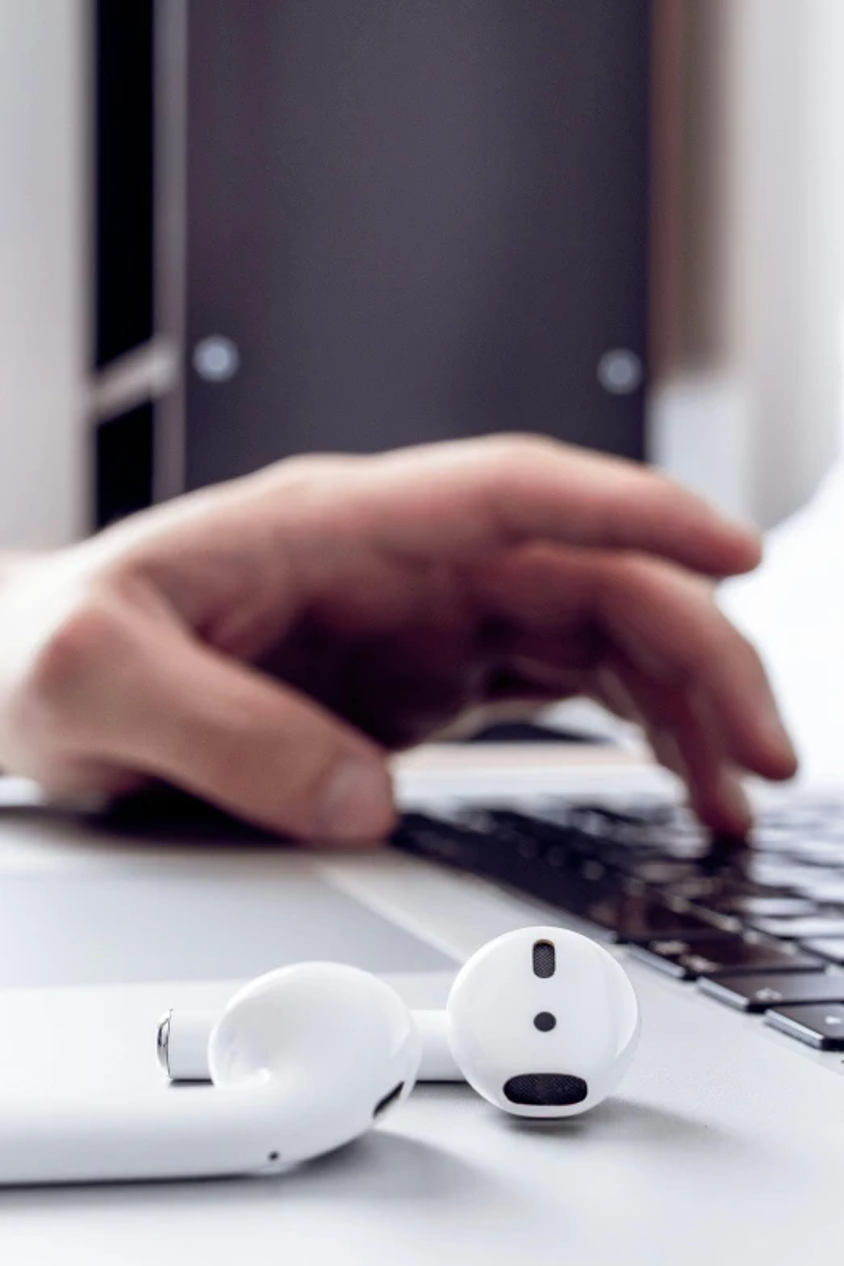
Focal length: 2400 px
Please report the distance between the lens and the white wireless earbud @ (x=502, y=1027). Round it.
=> 20 centimeters.
Measure how far the white wireless earbud @ (x=502, y=1027) and the point at (x=177, y=1048) are from each other. Round it.
=> 3 centimeters.
distance from camera to the point at (x=177, y=1048)? Round it.
=> 21 centimeters.
Q: distance between the point at (x=482, y=1029) and the point at (x=377, y=1040)? Round it.
=> 1 centimeter.
Distance of the point at (x=482, y=1029) from the lens? Round it.
=> 20 centimeters.
What's the depth to the point at (x=350, y=1000)? Round it.
=> 20 centimeters.
